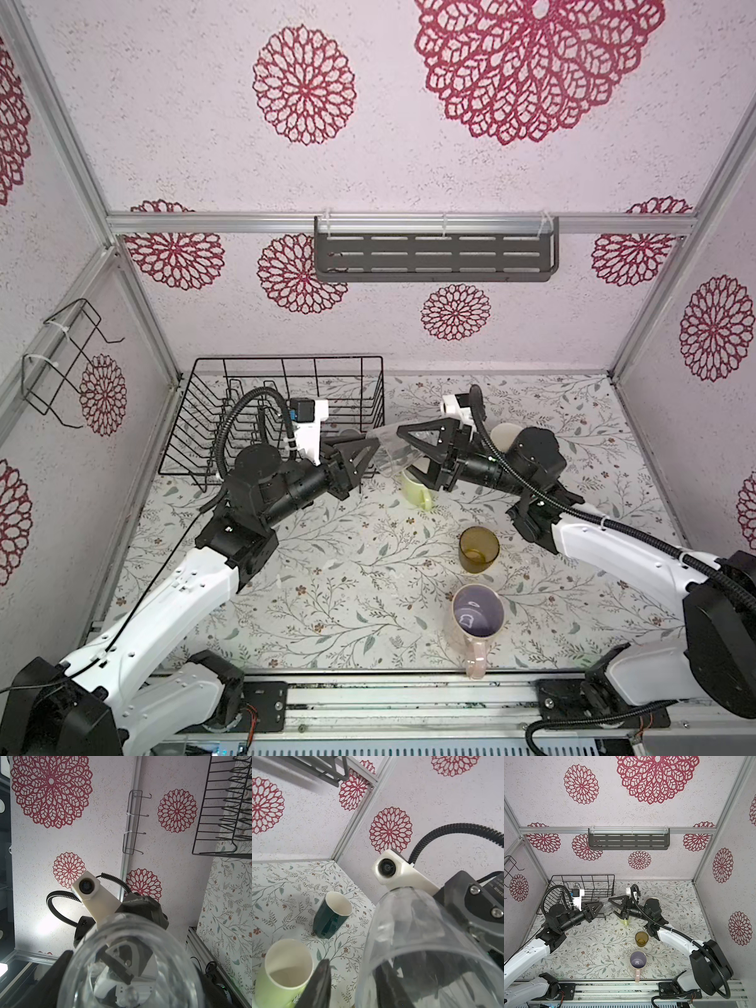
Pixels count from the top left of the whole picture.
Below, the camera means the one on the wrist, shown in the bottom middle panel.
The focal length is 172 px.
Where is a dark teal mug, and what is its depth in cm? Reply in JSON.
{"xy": [331, 916], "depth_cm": 43.7}
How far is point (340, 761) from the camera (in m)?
0.549
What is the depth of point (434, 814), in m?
0.687
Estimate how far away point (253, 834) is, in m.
0.565
